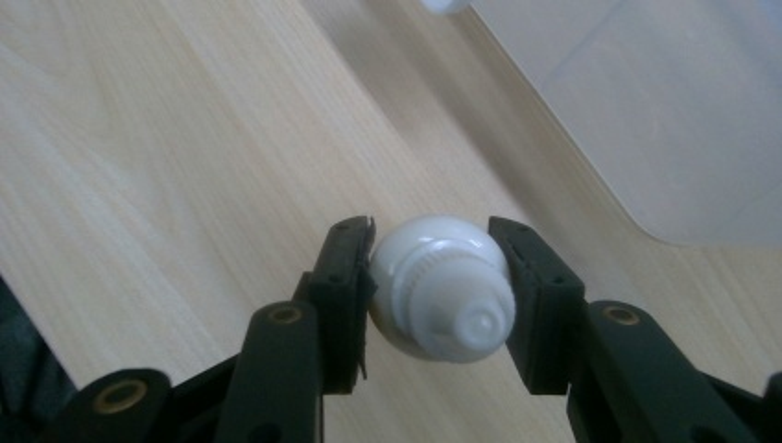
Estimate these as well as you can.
Can I get the width of the small white bottle at <443, 296>? Give it in cm. Roughly is fine.
-> 3 cm
At what distance from the camera does the small white bottle at <443, 296> appear?
(A) 7 cm (B) 37 cm (C) 21 cm (D) 12 cm
-> A
